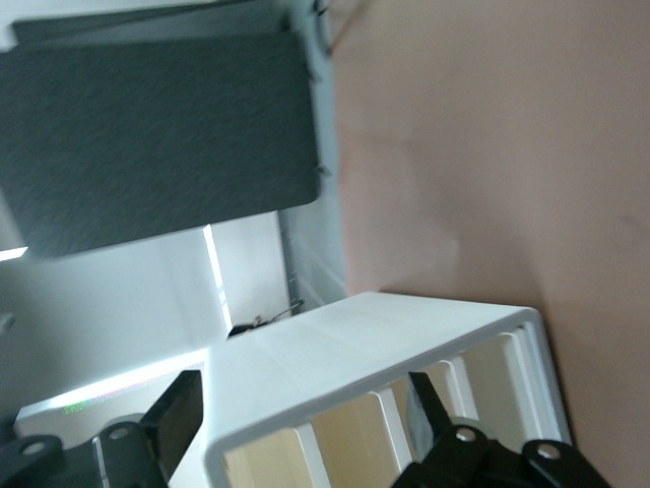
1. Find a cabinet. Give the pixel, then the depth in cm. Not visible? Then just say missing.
(x=356, y=357), 33.6 centimeters
